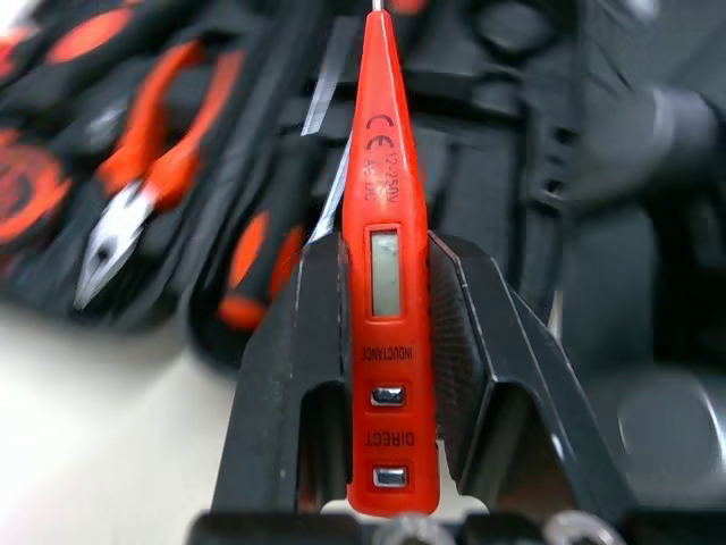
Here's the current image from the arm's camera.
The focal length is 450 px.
- Depth reading at the orange voltage-tester pen at (386, 204)? Use inches.
- Roughly 3.6 inches from the viewpoint.
- What is the distance between the camera and pixel (203, 82)? Use inches.
- It's roughly 7.8 inches from the lens.
- Give the depth of pixel (360, 90) relative to the camera. Use inches.
- Maybe 4.1 inches.
- depth of pixel (479, 338)
Use inches.
- Estimated at 2.4 inches.
- Need the closer of pixel (263, 191) and pixel (243, 451) to the camera.
- Pixel (243, 451), by the look of it.
